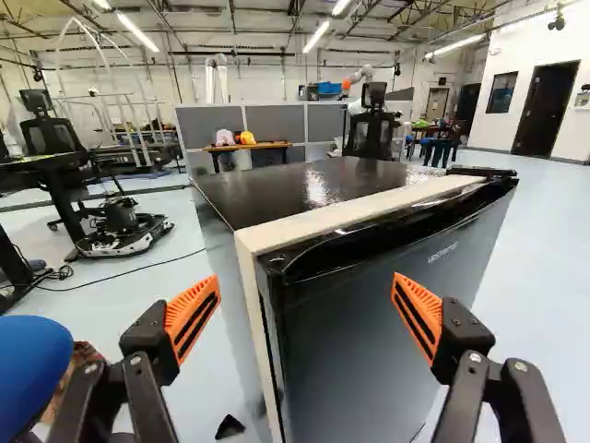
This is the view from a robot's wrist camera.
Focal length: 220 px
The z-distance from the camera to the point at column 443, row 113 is 651.9 centimetres.
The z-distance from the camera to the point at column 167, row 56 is 507.9 centimetres.
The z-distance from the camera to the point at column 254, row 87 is 609.2 centimetres.
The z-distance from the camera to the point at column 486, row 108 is 578.7 centimetres.
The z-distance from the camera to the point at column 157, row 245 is 184.2 centimetres.
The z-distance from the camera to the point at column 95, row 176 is 204.0 centimetres.
